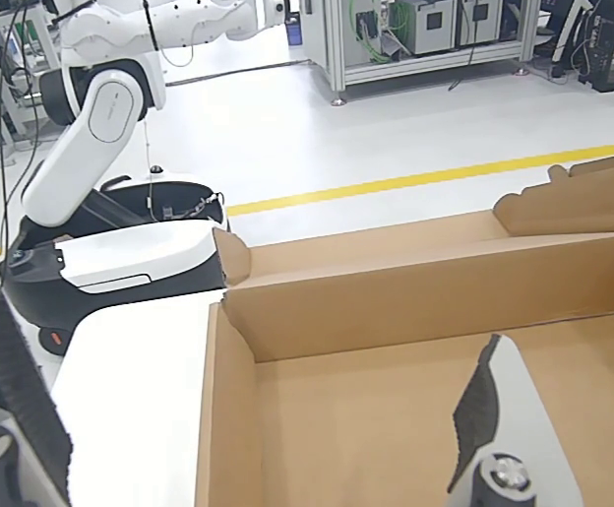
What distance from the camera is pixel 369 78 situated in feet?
9.741

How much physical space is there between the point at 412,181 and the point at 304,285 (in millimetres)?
1826

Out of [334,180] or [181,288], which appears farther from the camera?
[334,180]

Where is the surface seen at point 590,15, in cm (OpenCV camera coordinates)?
(149.9, -125.8, 277.9)

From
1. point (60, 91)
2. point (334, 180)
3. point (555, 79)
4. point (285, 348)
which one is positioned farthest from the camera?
point (555, 79)

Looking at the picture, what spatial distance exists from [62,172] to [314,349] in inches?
44.39

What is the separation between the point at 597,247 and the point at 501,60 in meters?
3.328

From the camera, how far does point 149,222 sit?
1.497m

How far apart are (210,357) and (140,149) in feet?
8.450

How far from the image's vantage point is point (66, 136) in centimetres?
122.2

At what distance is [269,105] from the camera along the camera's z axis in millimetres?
3041

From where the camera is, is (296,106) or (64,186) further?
(296,106)

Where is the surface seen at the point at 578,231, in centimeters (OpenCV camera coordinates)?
(21.9, -1.6, 41.1)

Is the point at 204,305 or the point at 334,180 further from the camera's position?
the point at 334,180

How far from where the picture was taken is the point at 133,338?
1.401 feet

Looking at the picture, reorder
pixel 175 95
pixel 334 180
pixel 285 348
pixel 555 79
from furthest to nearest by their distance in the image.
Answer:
pixel 175 95 > pixel 555 79 > pixel 334 180 > pixel 285 348

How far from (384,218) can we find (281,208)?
424mm

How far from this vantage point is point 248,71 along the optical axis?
12.248 ft

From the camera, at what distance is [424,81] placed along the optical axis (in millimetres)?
3055

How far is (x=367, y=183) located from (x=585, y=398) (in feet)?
6.081

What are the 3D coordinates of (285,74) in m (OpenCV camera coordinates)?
(-0.158, -1.264, 3.518)

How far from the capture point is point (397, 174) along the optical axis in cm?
216.1

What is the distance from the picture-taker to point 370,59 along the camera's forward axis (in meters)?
3.050
